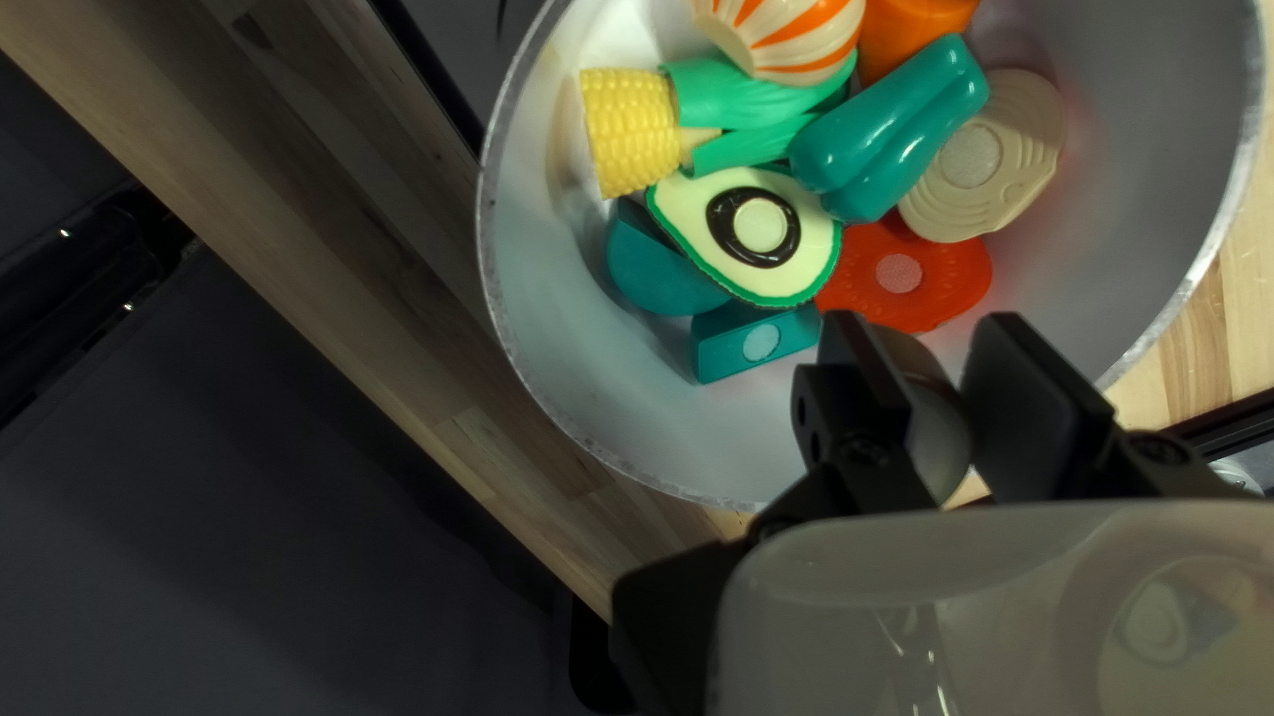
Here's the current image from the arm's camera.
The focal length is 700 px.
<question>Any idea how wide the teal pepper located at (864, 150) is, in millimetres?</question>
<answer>Roughly 29 millimetres.</answer>
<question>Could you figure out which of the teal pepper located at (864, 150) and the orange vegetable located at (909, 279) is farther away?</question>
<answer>My answer is the orange vegetable.</answer>
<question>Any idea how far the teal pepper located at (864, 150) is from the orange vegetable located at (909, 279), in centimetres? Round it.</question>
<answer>My estimate is 6 centimetres.</answer>
